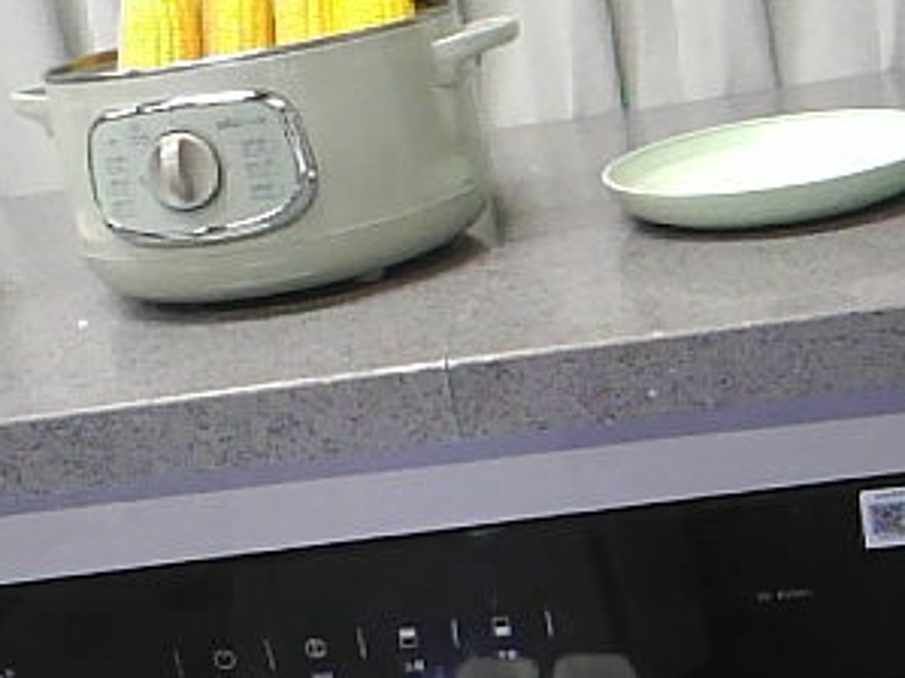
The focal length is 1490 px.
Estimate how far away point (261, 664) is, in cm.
75.2
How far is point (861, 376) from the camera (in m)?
0.664
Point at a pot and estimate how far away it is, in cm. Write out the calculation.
Location: (295, 167)
Edge pixels: (68, 193), (480, 125)
Size in the image = sqrt((480 - 68)^2 + (193 - 125)^2) = 418 px
Physical size: about 22.9 cm
Depth = focal length * physical size / size in the image = 1490 * 22.9 / 418 = 81.6 cm
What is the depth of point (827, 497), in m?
0.703
